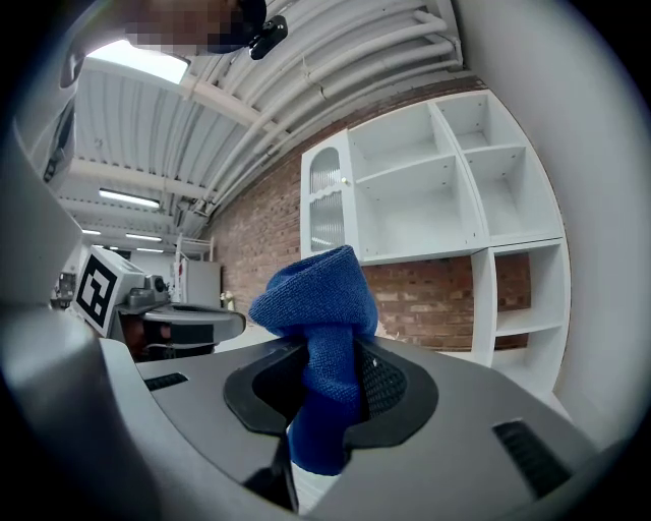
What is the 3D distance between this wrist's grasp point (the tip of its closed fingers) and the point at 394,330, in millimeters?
775

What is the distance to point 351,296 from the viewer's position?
0.094 m

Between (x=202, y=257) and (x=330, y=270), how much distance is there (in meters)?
4.079

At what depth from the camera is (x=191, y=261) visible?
171.2 cm

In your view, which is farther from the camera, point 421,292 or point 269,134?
point 269,134

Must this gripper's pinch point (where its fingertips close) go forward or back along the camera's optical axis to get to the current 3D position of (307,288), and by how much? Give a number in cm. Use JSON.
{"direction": "back", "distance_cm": 2.1}

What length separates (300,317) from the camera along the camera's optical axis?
8.4cm

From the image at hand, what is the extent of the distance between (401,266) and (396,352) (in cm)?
74.2

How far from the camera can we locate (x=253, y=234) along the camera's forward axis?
5.284 feet

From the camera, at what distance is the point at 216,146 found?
1.459m

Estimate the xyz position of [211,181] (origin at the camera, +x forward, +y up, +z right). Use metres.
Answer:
(2.136, 1.365, -2.142)

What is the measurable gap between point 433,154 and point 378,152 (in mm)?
288

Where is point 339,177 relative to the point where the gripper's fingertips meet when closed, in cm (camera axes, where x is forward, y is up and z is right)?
(50.1, 39.8, 3.7)

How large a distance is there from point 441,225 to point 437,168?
0.245 metres

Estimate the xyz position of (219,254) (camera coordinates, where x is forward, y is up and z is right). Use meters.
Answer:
(2.301, 0.064, -1.946)

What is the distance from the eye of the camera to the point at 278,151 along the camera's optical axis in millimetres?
1381

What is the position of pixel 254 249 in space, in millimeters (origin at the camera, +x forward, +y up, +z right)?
(1573, 96, -845)

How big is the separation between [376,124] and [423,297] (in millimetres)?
844

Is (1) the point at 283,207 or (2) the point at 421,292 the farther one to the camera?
(1) the point at 283,207

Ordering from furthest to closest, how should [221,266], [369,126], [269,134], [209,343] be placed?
[221,266] > [269,134] > [369,126] > [209,343]

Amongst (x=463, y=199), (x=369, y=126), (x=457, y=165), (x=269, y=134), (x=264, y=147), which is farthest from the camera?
(x=264, y=147)

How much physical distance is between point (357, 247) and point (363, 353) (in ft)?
1.527

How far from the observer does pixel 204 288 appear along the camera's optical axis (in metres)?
1.810

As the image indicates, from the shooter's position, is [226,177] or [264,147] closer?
[264,147]

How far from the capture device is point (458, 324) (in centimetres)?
56.0

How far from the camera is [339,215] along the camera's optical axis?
0.600 m

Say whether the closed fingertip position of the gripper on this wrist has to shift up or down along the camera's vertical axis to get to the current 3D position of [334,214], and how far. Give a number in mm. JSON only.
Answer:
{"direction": "up", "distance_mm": 235}
